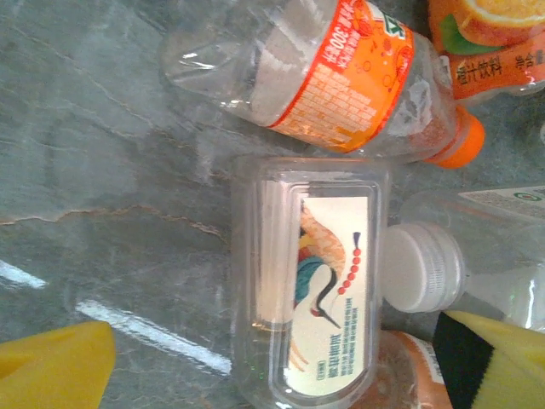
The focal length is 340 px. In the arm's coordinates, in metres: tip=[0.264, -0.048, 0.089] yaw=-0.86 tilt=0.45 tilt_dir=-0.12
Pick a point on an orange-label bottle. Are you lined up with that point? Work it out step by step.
Orange-label bottle: at (343, 104)
Going straight down, the gripper lands at: (221, 253)
Gap right in the image ~ 0.038 m
Gap up in the image ~ 0.066 m
Image right, in the arm's axes = (cos(yaw), sin(yaw)) = (cos(-0.86), sin(-0.86)) = (0.652, -0.758)
Image up, in the arm's axes = (-sin(yaw), cos(yaw)) = (0.758, 0.652)
Move = gap right * image right + gap up * image up = 0.038 * (0.652, -0.758) + 0.066 * (0.758, 0.652) = (0.075, 0.014) m
Goal = tip + move = (0.264, -0.048) + (0.075, 0.014) = (0.339, -0.034) m
Length of the move = sqrt(0.075**2 + 0.014**2) = 0.076 m
Lined up (within 0.02 m)? 0.076 >= 0.02, so no
